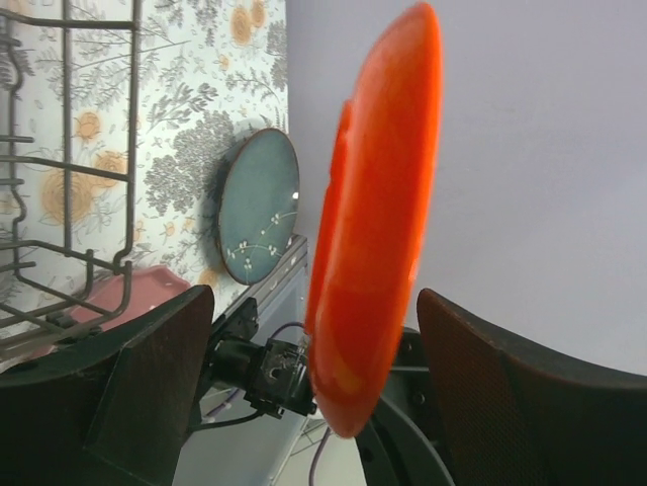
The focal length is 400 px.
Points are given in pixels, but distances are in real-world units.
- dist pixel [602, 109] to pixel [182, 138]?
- 0.499 metres
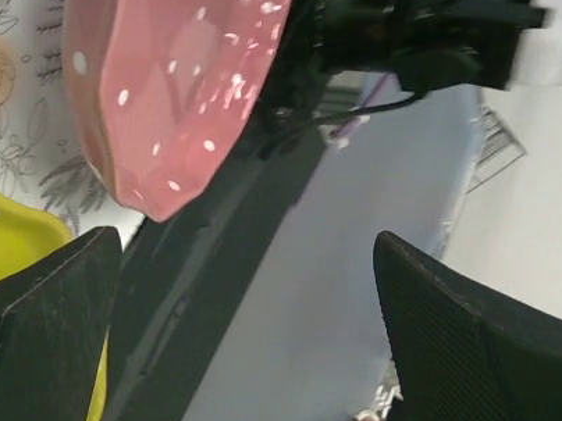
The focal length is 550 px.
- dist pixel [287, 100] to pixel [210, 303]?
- 0.146 metres
